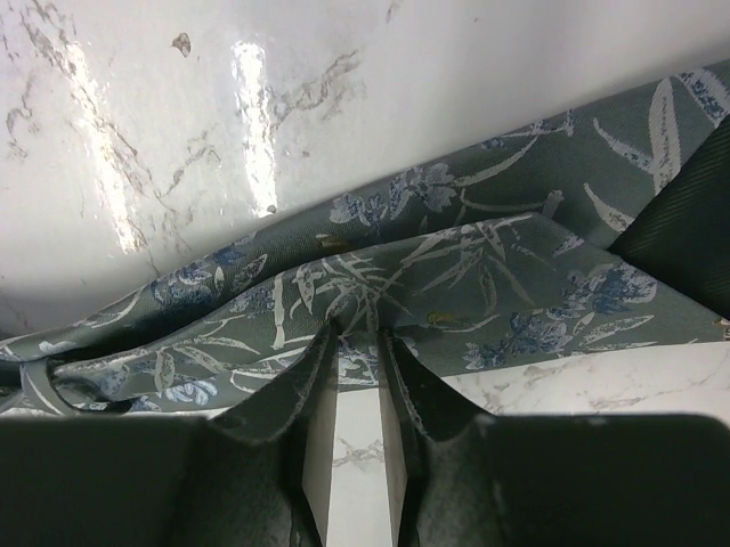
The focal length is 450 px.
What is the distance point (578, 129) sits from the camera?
107 mm

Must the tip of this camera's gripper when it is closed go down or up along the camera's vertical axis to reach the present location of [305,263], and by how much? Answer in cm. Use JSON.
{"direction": "up", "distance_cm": 2.4}

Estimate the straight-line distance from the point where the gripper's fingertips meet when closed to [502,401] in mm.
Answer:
59

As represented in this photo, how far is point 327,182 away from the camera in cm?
13.0

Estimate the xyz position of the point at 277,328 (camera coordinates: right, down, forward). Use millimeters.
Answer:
(-27, 17, 143)

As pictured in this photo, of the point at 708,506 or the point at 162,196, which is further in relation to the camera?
the point at 162,196

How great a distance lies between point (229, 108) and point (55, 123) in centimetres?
5.7

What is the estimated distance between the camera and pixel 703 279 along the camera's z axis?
117 millimetres

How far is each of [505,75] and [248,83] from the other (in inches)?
2.63

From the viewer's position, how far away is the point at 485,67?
0.11 metres

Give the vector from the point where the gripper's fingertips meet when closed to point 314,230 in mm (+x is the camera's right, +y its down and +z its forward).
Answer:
(-12, -34, -17)

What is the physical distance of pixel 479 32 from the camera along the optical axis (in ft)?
0.34

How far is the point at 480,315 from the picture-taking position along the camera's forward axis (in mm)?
128

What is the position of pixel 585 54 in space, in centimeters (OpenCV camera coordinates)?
(5.2, -5.2, 10.4)

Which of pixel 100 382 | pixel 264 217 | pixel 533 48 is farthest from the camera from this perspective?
pixel 100 382

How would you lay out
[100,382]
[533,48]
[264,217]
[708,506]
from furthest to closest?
[100,382]
[264,217]
[533,48]
[708,506]

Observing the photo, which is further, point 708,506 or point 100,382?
point 100,382

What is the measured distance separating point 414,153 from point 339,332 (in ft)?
0.19

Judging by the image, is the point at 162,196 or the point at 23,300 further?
the point at 23,300

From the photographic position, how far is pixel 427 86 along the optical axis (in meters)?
0.11

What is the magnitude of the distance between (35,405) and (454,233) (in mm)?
171

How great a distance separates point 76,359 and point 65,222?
0.168 ft

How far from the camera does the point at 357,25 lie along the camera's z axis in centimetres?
10.8

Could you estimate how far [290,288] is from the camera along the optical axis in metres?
0.14

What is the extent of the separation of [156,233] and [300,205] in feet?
0.17

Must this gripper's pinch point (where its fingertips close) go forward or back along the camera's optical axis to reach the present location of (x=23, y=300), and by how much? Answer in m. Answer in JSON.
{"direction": "forward", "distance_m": 0.024}

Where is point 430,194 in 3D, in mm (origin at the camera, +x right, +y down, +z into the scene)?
(18, -22, 121)
